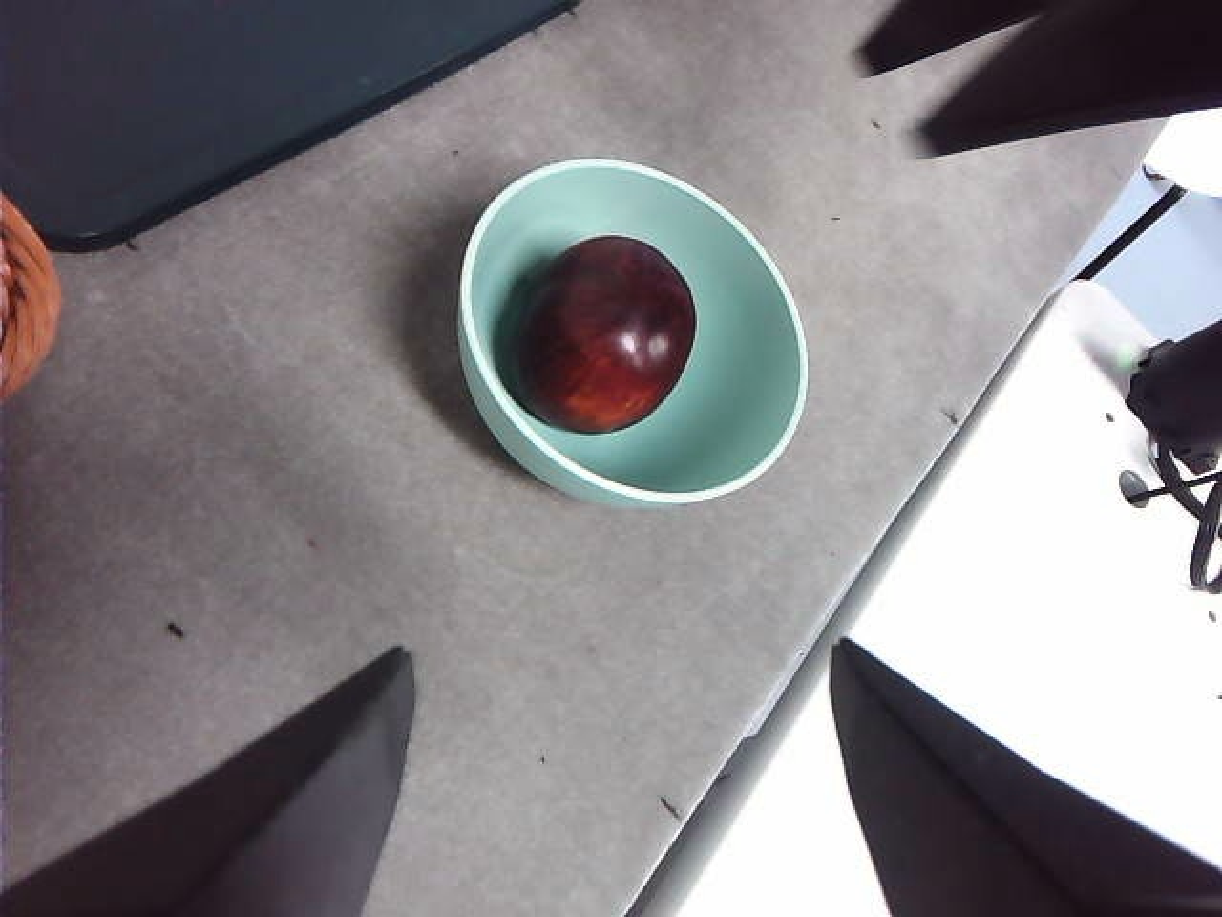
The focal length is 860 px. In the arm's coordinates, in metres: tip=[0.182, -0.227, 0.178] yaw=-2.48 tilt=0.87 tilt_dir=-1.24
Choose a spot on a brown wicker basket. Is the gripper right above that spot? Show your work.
Brown wicker basket: pixel (27, 272)
Where the gripper would land: (439, 779)
Error right in the image ≈ -0.116 m
Error up in the image ≈ 0.099 m
Image right, in the arm's axes = (cos(yaw), sin(yaw)) = (cos(-2.48), sin(-2.48)) = (-0.789, -0.614)
Image up, in the arm's axes = (-sin(yaw), cos(yaw)) = (0.614, -0.789)
Move = error right × image right + error up × image up = -0.116 × (-0.789, -0.614) + 0.099 × (0.614, -0.789) = (0.152, -0.007) m
Target = tip + move = (0.182, -0.227) + (0.152, -0.007) = (0.334, -0.234) m
Length of the move = √(0.152² + (-0.007)²) = 0.152 m
Lined up (within 0.02 m)? 0.152 ≥ 0.02, so no
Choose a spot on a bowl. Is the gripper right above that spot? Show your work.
Bowl: pixel (722, 425)
Where the gripper would land: (439, 779)
Error right in the image ≈ 0.082 m
Error up in the image ≈ 0.116 m
Image right, in the arm's axes = (cos(yaw), sin(yaw)) = (cos(-2.48), sin(-2.48)) = (-0.789, -0.614)
Image up, in the arm's axes = (-sin(yaw), cos(yaw)) = (0.614, -0.789)
Move = error right × image right + error up × image up = 0.082 × (-0.789, -0.614) + 0.116 × (0.614, -0.789) = (0.007, -0.142) m
Target = tip + move = (0.182, -0.227) + (0.007, -0.142) = (0.189, -0.369) m
Length of the move = √(0.007² + (-0.142)²) = 0.142 m
Lined up (within 0.02 m)? 0.142 ≥ 0.02, so no
